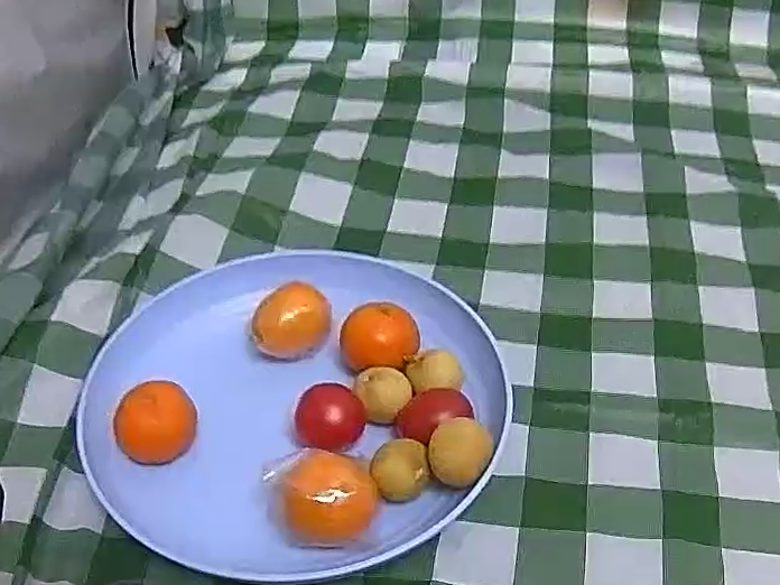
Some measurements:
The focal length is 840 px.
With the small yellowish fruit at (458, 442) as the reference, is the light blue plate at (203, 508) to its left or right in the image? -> Left.
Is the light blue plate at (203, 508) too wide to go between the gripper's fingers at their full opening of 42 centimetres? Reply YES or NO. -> NO.
